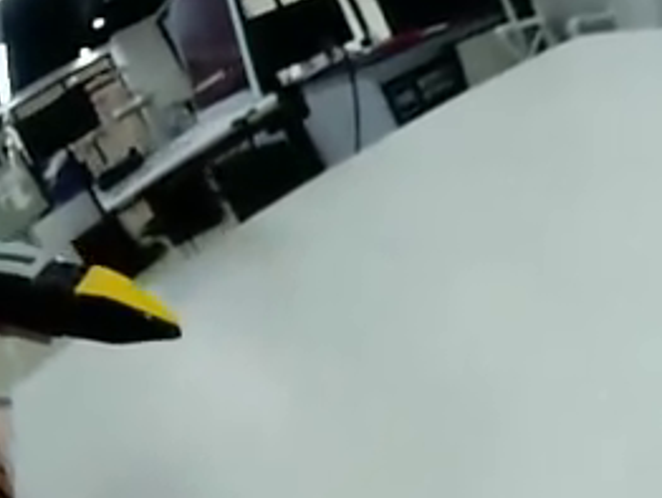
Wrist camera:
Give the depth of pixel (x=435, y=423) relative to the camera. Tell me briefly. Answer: Seen from the camera, pixel (x=435, y=423) lies at a depth of 22.2 centimeters.
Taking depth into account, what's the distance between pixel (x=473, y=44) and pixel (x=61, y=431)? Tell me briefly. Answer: As the crow flies, pixel (x=473, y=44) to pixel (x=61, y=431) is 212.8 centimeters.
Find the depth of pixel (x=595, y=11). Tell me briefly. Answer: The camera is separated from pixel (x=595, y=11) by 188.1 centimeters.
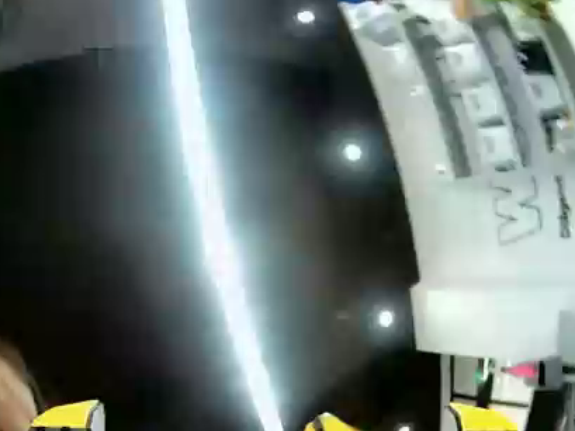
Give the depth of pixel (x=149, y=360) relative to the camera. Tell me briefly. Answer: Seen from the camera, pixel (x=149, y=360) lies at a depth of 39.3 centimeters.
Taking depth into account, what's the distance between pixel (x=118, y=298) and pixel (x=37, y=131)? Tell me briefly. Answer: As the crow flies, pixel (x=118, y=298) to pixel (x=37, y=131) is 30.6 centimeters.
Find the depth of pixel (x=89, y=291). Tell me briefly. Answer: The camera is separated from pixel (x=89, y=291) by 36.1 centimeters.
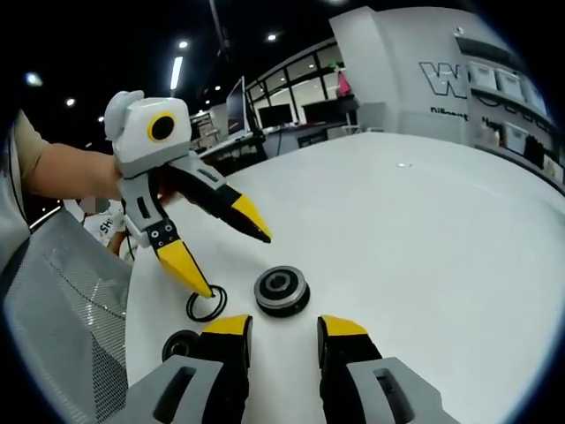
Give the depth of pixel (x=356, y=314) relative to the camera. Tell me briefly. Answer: Seen from the camera, pixel (x=356, y=314) lies at a depth of 12.2 centimeters.
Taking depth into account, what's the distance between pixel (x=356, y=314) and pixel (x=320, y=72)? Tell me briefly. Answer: As the crow flies, pixel (x=356, y=314) to pixel (x=320, y=72) is 375.6 centimeters.
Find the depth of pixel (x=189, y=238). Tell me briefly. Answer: The camera is separated from pixel (x=189, y=238) by 28.3 centimeters.
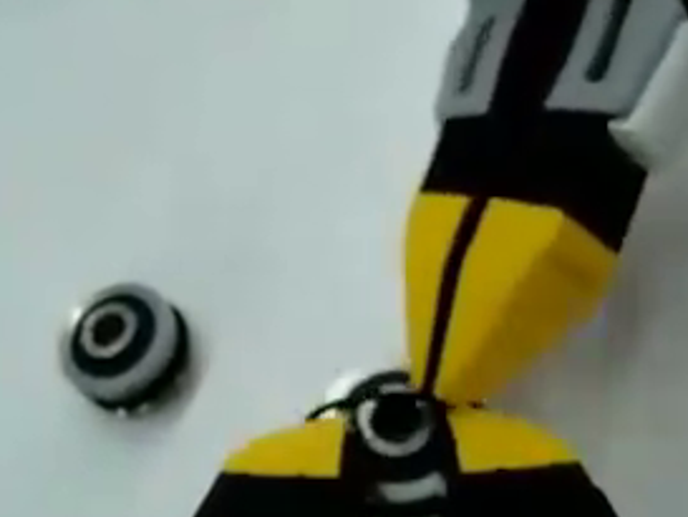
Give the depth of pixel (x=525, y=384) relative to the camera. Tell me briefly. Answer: Seen from the camera, pixel (x=525, y=384) lies at a depth of 15.2 centimeters.
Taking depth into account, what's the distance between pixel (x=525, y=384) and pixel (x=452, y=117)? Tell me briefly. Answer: As the crow flies, pixel (x=525, y=384) to pixel (x=452, y=117) is 8.2 centimeters.
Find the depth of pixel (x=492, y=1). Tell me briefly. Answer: The camera is separated from pixel (x=492, y=1) by 13.6 centimeters.
